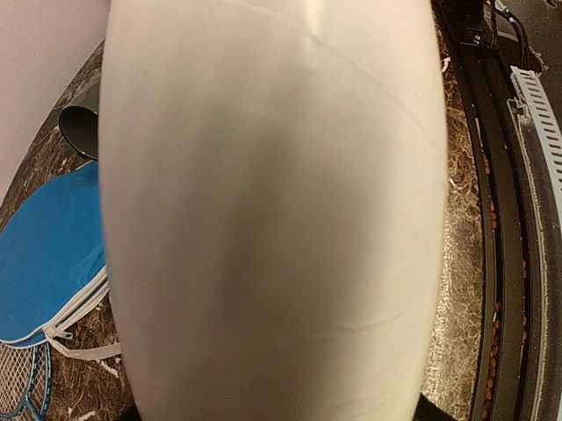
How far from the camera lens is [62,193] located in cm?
30.1

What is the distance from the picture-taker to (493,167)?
231mm

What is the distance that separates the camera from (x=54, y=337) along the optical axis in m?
0.244

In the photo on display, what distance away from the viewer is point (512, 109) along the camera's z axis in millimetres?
248

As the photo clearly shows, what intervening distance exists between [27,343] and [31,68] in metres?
0.538

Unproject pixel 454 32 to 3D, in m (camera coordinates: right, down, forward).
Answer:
(0.247, -0.244, 0.309)

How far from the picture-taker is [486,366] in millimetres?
168

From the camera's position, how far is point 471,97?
270mm

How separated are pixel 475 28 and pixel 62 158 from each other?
0.644 metres

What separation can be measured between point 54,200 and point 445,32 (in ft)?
1.840

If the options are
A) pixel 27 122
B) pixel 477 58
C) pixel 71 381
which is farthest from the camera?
pixel 27 122

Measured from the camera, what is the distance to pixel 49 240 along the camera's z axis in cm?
26.9

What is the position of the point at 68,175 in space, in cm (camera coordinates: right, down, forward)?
(-26.6, -4.6, 32.8)

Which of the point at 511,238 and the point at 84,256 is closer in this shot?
the point at 511,238

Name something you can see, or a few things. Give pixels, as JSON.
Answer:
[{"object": "tube", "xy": [272, 210]}]

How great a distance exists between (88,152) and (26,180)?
0.660 feet

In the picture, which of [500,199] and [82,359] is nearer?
[500,199]

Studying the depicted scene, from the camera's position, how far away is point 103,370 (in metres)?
0.232
